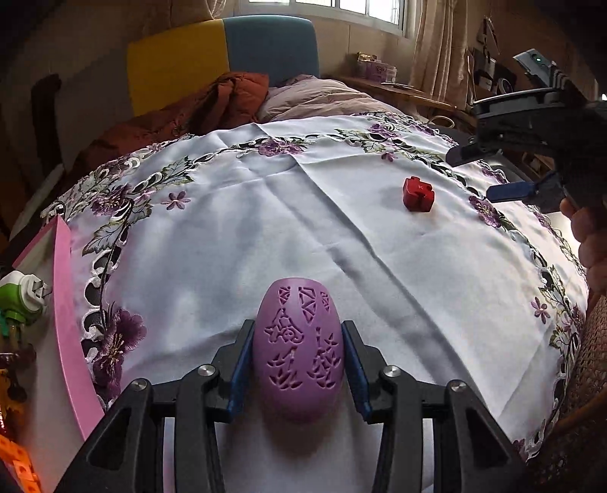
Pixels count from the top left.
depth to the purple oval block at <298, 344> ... 9 centimeters
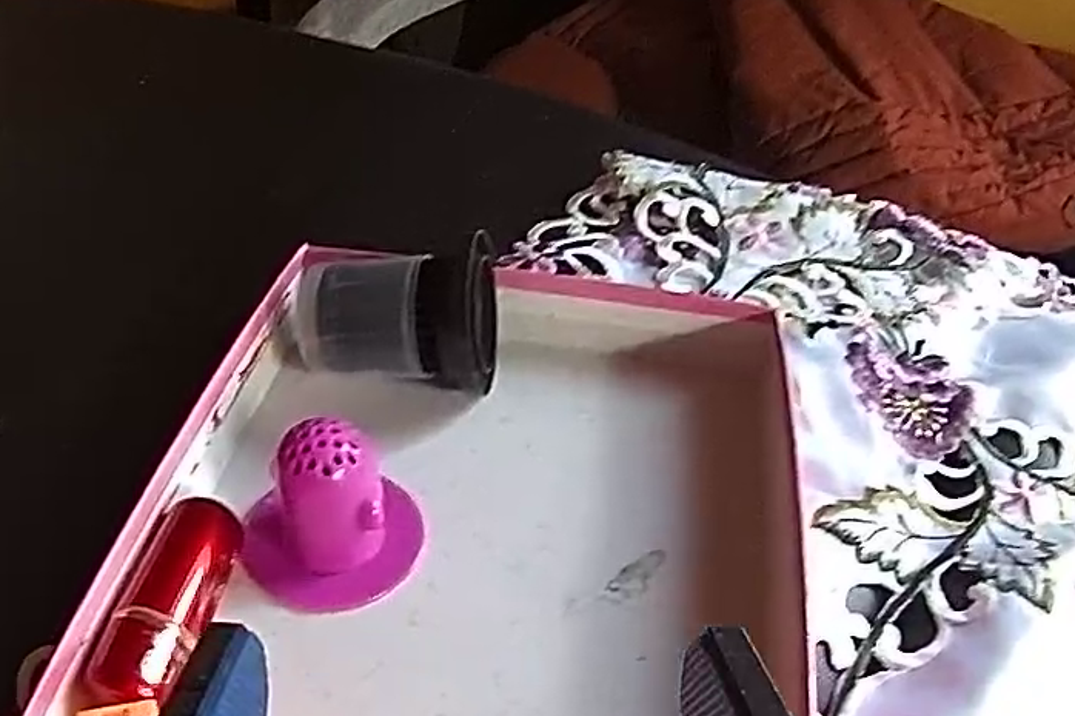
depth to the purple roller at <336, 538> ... 27 centimeters
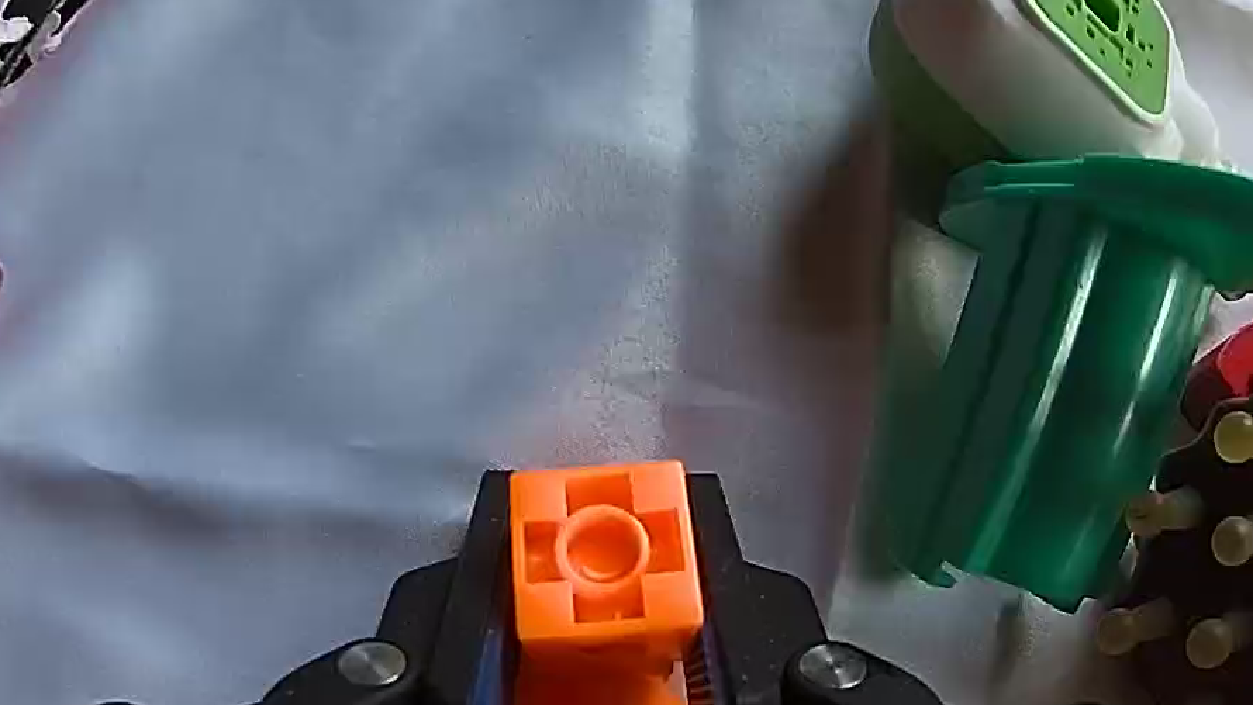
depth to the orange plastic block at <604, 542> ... 9 centimeters
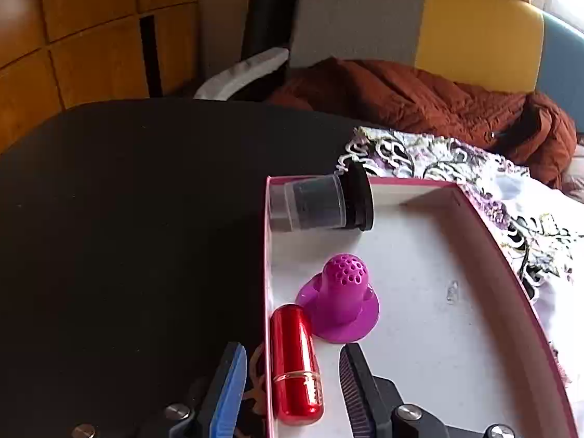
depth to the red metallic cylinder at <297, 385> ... 16 centimeters
